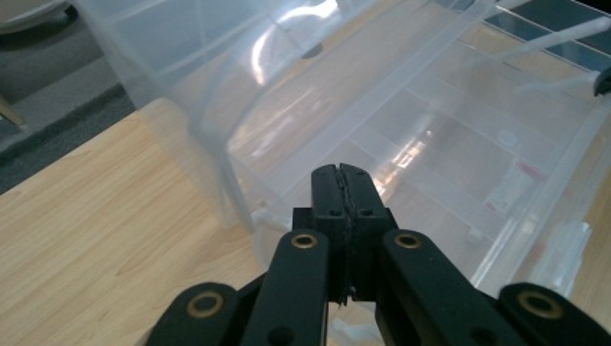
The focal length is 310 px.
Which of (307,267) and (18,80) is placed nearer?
(307,267)

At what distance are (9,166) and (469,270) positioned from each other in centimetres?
144.0

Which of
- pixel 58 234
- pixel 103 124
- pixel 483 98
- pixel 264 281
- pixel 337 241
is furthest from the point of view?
pixel 103 124

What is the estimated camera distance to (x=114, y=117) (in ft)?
3.906

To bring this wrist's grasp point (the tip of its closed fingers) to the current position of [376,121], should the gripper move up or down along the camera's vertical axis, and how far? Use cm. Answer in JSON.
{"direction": "up", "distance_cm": 7.4}

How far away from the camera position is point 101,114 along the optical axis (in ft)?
3.920

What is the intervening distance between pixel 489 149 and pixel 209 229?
13.71 inches

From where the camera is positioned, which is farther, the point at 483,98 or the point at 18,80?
the point at 18,80

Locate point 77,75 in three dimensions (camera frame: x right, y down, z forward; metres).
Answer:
(-0.952, -0.406, 1.291)

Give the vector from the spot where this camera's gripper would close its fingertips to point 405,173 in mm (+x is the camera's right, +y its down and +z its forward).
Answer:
(108, -7, 254)

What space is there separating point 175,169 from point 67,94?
121.6 centimetres

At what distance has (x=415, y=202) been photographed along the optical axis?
351 mm

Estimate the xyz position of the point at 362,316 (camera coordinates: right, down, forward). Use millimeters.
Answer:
(54, 135, 295)

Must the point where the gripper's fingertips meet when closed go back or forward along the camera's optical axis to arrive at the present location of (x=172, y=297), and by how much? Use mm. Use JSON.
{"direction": "forward", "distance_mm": 190}

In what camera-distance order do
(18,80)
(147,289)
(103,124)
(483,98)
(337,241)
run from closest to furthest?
1. (337,241)
2. (147,289)
3. (483,98)
4. (103,124)
5. (18,80)

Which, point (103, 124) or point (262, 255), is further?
point (103, 124)

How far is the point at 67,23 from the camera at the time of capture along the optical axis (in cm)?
146.1

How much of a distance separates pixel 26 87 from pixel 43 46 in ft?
0.797

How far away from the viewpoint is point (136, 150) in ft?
1.286

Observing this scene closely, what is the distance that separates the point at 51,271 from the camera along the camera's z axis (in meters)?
0.317

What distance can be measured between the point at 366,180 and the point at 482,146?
0.352 meters

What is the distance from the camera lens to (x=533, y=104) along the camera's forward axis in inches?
16.72

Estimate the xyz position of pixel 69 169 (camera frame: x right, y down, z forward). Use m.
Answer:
(-0.288, -0.005, 0.379)

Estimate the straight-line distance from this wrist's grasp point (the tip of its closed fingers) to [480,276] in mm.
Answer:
277

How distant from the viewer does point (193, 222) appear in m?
0.343

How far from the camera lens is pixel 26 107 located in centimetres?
121.4

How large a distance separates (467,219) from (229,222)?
26.1 centimetres
